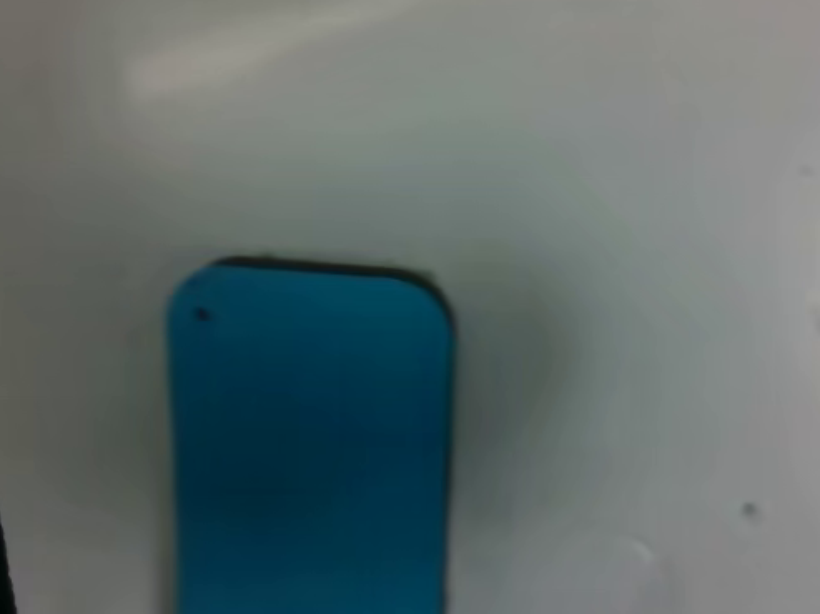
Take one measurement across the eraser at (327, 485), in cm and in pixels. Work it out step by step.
Real size: about 5.2 cm
Edges: (175, 485), (448, 485)
Size in pixels = 448 - 175 = 273 px
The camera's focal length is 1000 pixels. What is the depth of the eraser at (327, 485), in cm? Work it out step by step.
Distance = focal length * real size / size in pixels = 1000 * 5.2 / 273 = 19.0 cm
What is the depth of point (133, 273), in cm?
19.3
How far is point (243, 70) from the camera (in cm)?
18.7
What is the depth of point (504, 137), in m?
0.182
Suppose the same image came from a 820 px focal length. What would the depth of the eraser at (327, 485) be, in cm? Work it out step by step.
Distance = focal length * real size / size in pixels = 820 * 5.2 / 273 = 15.6 cm
